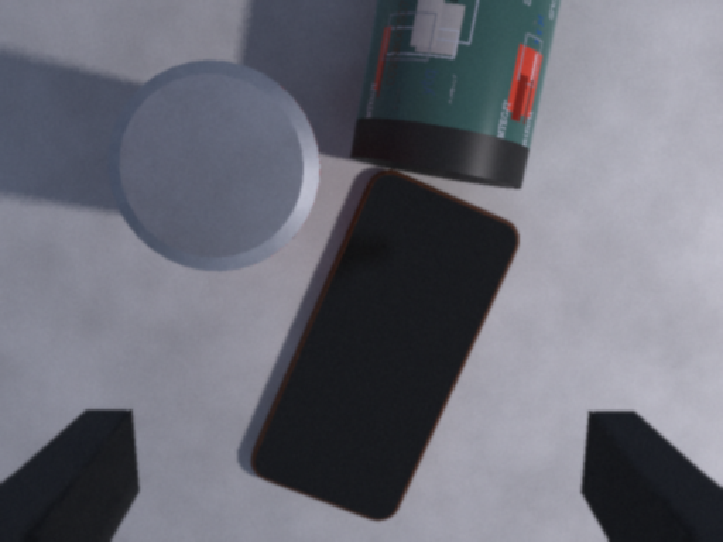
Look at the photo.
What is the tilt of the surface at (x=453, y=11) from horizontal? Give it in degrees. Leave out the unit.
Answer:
17
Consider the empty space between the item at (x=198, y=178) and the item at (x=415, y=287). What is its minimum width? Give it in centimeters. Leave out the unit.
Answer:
2.0
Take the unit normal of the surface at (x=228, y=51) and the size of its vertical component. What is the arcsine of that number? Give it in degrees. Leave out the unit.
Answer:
90
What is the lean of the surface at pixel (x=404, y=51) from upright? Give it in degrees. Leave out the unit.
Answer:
47
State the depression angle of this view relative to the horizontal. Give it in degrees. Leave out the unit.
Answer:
81
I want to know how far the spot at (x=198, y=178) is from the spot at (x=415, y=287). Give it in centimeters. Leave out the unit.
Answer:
15.4
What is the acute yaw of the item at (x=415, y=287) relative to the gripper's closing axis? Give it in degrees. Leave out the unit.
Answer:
67
